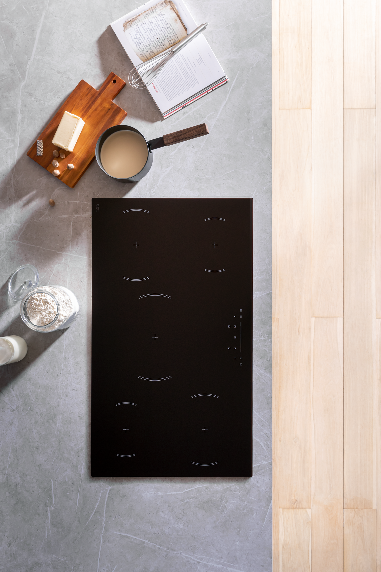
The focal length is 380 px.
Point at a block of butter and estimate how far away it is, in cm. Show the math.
Location: (68, 131)
Endpoints: (62, 148), (75, 115)
Size in pixels = √((75 - 62)² + (148 - 115)²) = 35 px
Physical size ≈ 10.9 cm
Distance from the camera = focal length · physical size / size in pixels = 380 · 10.9 / 35 = 118.3 cm
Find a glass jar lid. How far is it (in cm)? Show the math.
Location: (23, 281)
Endpoints: (11, 297), (33, 266)
Size in pixels = √((33 - 11)² + (297 - 266)²) = 38 px
Physical size ≈ 12.2 cm
Distance from the camera = focal length · physical size / size in pixels = 380 · 12.2 / 38 = 122.0 cm
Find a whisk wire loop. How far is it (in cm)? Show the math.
Location: (158, 63)
Endpoints: (130, 85), (207, 23)
Size in pixels = √((207 - 130)² + (85 - 23)²) = 99 px
Physical size ≈ 30.8 cm
Distance from the camera = focal length · physical size / size in pixels = 380 · 30.8 / 99 = 118.2 cm
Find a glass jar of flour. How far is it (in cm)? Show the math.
Location: (49, 308)
Endpoints: (20, 311), (79, 306)
Size in pixels = √((79 - 20)² + (311 - 306)²) = 59 px
Physical size ≈ 17.1 cm
Distance from the camera = focal length · physical size / size in pixels = 380 · 17.1 / 59 = 110.1 cm
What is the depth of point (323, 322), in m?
1.33
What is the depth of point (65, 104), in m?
1.21
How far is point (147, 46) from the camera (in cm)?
119.6
